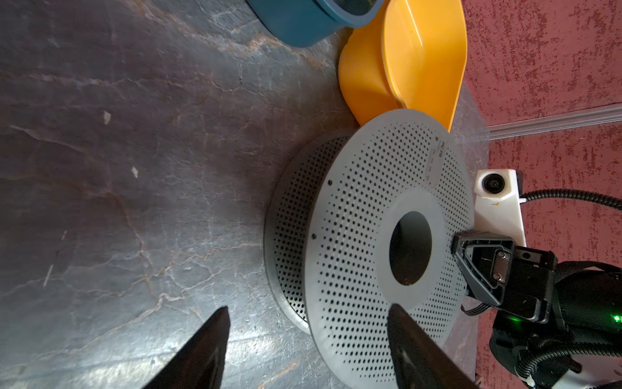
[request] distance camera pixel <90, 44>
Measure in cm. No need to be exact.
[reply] 11
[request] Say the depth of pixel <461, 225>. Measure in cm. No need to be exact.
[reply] 21
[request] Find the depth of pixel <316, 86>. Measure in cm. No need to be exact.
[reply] 22
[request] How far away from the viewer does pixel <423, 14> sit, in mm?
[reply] 325
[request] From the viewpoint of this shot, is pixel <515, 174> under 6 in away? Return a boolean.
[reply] false
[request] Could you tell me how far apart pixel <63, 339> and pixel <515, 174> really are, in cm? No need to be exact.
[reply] 38
